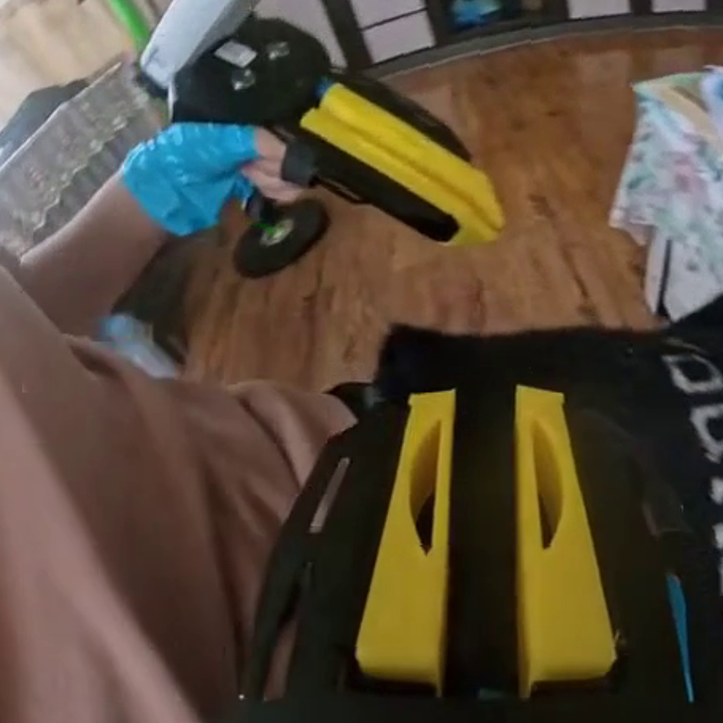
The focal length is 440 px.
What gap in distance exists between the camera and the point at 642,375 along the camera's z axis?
0.259m

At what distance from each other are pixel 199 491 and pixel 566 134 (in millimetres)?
2124

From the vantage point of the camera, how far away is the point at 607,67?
79.99 inches

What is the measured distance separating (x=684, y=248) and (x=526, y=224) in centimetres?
83.6

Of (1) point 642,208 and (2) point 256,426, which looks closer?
(2) point 256,426

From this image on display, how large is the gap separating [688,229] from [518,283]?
70.1cm

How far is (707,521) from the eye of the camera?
0.205m

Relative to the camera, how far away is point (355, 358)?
4.680 ft

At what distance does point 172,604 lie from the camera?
0.172 m

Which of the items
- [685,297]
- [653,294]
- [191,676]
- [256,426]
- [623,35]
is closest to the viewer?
[191,676]

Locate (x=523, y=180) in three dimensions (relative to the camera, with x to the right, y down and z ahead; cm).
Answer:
(62.1, -74.9, 163.9)

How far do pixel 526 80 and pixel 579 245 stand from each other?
1549 mm

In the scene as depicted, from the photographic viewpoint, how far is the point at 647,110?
0.679 metres

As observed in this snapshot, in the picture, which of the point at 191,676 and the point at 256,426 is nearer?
the point at 191,676

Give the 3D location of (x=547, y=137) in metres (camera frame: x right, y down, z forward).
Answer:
(0.790, -1.049, 1.771)

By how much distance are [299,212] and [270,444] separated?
1.935 m

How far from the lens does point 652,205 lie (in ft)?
2.617

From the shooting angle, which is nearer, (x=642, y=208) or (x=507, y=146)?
(x=642, y=208)

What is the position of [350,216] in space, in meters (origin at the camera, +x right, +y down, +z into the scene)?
(-0.066, -0.627, 1.917)

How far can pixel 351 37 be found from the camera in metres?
2.680

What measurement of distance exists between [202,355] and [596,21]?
3.237 m

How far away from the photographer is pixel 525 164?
1.703 m

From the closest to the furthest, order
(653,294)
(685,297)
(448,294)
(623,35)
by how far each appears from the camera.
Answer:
1. (685,297)
2. (653,294)
3. (448,294)
4. (623,35)
